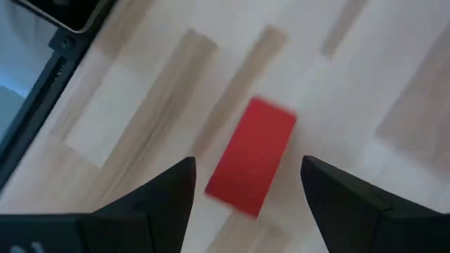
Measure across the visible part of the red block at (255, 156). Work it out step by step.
Real span ≈ 2.9 cm
Edges: (228, 144), (277, 166)
Span in pixels = sqrt((277 - 228)^2 + (166 - 144)^2) = 54 px
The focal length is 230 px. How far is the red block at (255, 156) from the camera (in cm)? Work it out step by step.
Depth = focal length * real span / span in pixels = 230 * 2.9 / 54 = 12.4 cm
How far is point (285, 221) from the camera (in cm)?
13.2
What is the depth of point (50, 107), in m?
0.15
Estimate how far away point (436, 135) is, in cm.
12.7
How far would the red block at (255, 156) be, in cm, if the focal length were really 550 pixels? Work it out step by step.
Depth = focal length * real span / span in pixels = 550 * 2.9 / 54 = 29.5 cm
